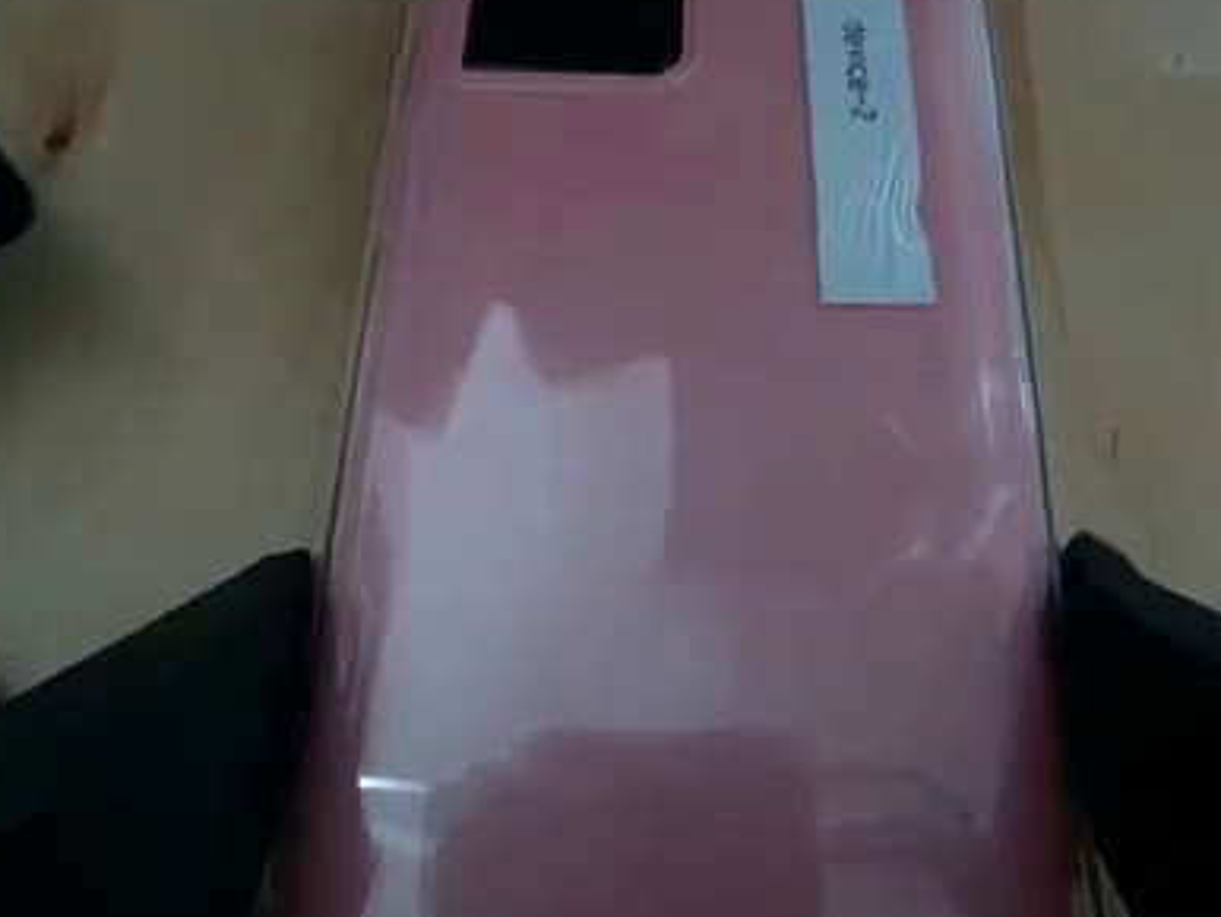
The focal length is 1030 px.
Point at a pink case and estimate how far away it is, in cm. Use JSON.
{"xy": [684, 773], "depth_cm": 9.2}
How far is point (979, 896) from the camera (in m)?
0.088
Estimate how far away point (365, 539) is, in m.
0.101
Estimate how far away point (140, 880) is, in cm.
6.9
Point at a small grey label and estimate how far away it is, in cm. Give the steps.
Location: (874, 267)
Endpoints: (809, 95), (914, 88)
Span in pixels = √((914 - 809)² + (95 - 88)²) = 105 px
Physical span ≈ 1.2 cm
Depth = focal length × physical span / span in pixels = 1030 × 1.2 / 105 = 11.8 cm
